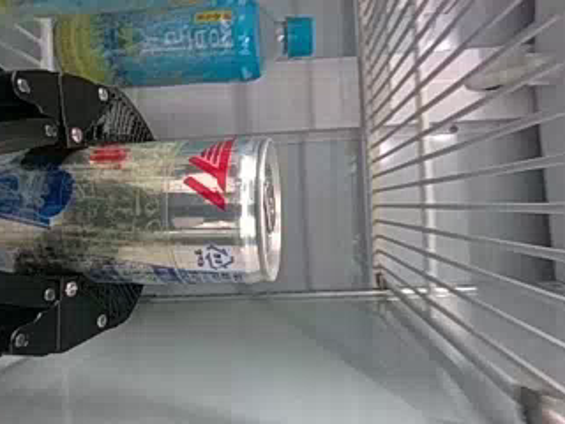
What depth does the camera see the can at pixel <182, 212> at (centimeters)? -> 13.1 cm or so.
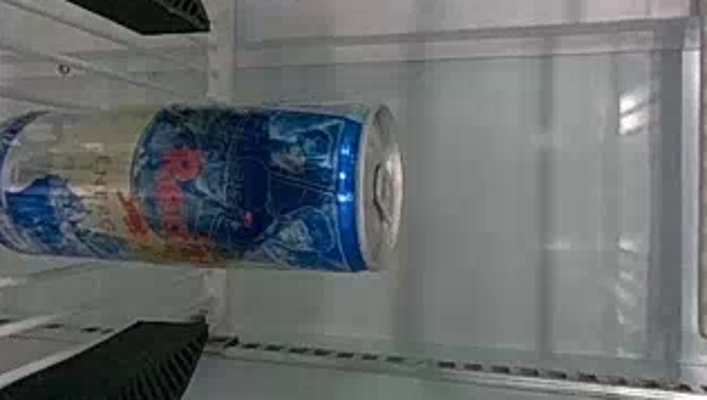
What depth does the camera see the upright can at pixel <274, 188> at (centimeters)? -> 13.1 cm or so.
